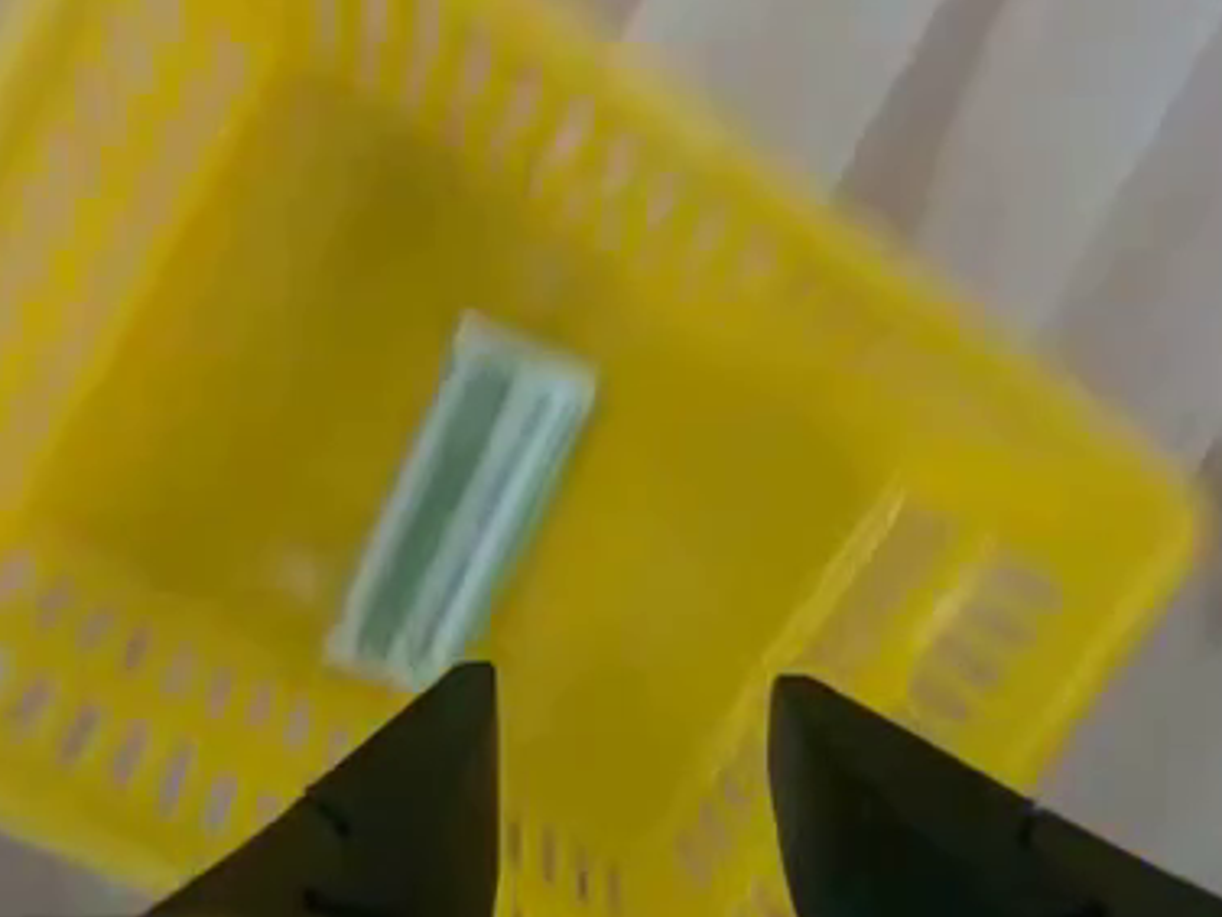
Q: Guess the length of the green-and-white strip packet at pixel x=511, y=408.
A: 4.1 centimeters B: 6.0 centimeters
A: B
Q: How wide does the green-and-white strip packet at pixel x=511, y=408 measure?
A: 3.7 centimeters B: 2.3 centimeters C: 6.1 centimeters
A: B
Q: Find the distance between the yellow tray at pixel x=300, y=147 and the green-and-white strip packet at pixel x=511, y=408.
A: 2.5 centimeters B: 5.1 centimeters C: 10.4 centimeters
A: B
